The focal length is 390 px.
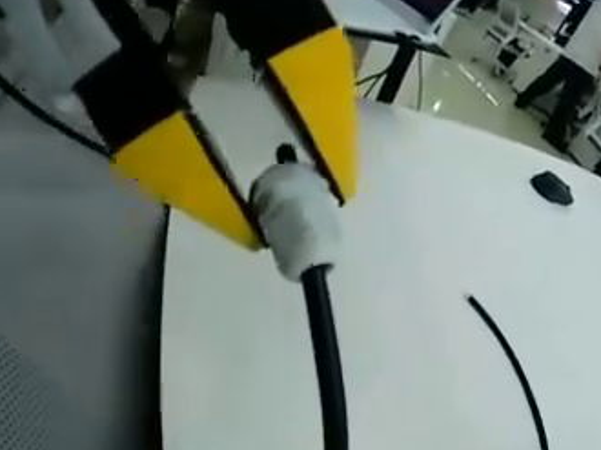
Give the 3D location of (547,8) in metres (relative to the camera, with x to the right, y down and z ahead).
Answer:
(2.938, -2.987, 3.602)

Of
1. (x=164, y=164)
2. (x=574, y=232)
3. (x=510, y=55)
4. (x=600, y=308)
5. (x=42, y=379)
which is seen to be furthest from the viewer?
(x=510, y=55)

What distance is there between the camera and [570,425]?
0.925 feet

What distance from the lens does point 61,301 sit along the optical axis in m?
0.260

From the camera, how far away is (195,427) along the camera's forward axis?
225 mm

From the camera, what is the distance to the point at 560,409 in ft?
0.963

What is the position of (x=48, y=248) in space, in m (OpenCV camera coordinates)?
(-0.224, 0.009, 0.288)

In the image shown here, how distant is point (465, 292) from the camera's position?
0.369 metres

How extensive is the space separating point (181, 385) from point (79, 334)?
0.090m

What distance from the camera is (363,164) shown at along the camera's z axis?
18.59 inches

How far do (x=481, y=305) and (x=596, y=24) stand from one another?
387.3 centimetres

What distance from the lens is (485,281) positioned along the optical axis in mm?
389

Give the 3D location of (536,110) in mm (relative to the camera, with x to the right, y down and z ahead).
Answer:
(2288, -1274, 3236)

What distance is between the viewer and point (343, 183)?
0.351 feet

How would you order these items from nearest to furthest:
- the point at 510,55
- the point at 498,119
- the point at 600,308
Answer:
the point at 600,308
the point at 498,119
the point at 510,55

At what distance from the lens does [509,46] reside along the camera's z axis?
354.3cm

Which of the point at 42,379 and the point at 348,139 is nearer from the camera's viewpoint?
the point at 348,139

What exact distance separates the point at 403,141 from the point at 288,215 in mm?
488

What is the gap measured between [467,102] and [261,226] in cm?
320.4

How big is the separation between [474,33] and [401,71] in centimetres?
445.3

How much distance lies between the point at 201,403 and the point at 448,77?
3546mm

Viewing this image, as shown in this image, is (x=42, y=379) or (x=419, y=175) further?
(x=419, y=175)

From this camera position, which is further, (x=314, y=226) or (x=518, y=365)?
(x=518, y=365)
